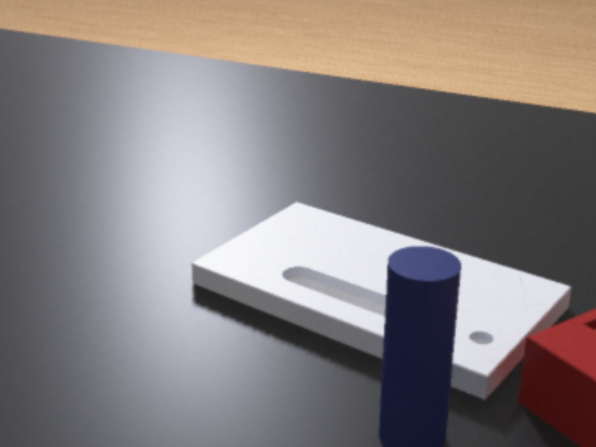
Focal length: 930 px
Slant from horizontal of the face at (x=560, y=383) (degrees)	90°
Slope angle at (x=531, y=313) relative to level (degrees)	1°
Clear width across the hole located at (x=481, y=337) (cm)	0.9 centimeters
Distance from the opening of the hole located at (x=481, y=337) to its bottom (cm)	0.4 centimeters
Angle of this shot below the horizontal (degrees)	26°
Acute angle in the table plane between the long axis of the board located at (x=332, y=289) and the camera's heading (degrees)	54°
